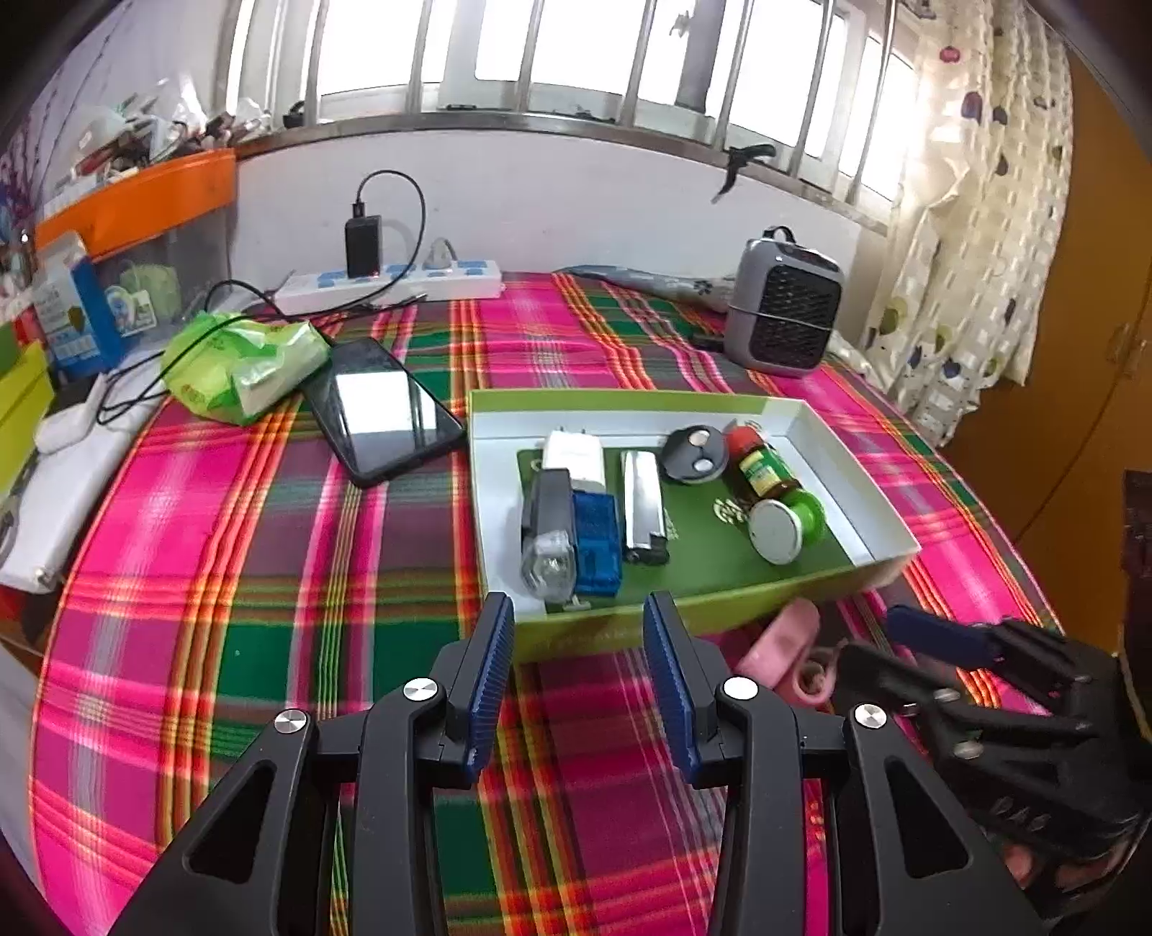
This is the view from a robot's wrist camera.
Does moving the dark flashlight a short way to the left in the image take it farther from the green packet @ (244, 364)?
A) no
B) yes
A)

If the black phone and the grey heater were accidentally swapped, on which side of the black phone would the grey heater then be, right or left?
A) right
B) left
B)

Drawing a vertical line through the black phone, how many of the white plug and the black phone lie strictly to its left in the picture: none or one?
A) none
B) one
A)

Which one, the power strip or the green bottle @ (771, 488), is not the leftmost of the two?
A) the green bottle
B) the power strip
A)

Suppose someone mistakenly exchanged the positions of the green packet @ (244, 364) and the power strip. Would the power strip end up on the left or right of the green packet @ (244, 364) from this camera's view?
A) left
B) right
A)

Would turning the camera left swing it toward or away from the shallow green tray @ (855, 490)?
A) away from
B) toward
A)

